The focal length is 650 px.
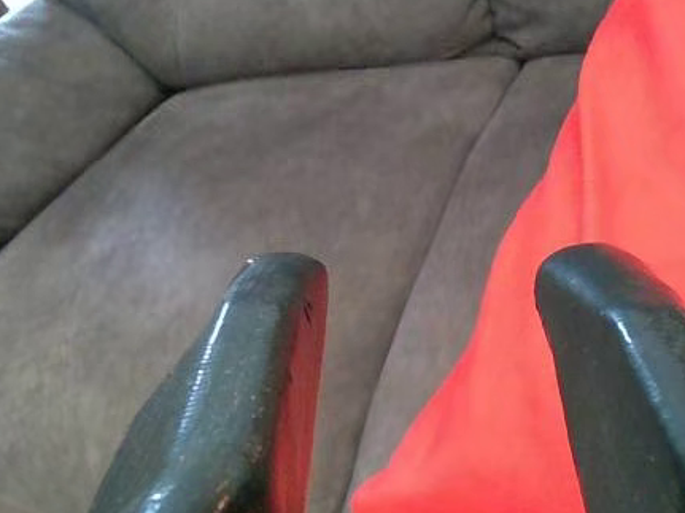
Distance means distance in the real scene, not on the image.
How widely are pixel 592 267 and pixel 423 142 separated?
478 millimetres

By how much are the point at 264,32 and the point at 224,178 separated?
8.96 inches

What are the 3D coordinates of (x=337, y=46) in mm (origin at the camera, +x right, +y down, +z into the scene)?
(-5, -230, 699)

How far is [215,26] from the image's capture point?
2.514ft

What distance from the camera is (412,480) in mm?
284

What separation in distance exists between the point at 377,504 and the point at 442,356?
0.116 m

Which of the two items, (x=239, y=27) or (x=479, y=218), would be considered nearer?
(x=479, y=218)

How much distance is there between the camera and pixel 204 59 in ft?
2.635

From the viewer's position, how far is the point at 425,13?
2.118ft

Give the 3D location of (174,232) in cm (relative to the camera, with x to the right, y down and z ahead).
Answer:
(-14.4, -2.1, 56.5)

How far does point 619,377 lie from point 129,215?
598 mm

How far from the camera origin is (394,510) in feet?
0.952

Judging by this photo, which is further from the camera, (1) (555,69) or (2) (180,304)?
(1) (555,69)

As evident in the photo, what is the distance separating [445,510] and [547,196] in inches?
6.29

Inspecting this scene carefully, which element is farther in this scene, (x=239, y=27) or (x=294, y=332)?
(x=239, y=27)

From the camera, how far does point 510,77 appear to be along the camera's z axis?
61.3cm

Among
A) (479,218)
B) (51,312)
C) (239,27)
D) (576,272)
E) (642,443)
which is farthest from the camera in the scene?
(239,27)

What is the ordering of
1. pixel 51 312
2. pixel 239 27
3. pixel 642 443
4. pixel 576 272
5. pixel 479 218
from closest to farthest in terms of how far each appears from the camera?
pixel 642 443 → pixel 576 272 → pixel 479 218 → pixel 51 312 → pixel 239 27

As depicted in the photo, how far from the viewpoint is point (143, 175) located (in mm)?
679

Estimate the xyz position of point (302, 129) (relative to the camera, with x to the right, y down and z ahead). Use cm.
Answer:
(-3.8, -12.4, 62.6)

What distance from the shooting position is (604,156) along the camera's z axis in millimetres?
299

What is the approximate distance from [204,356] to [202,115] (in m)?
0.714

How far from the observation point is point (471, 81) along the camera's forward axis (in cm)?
61.4
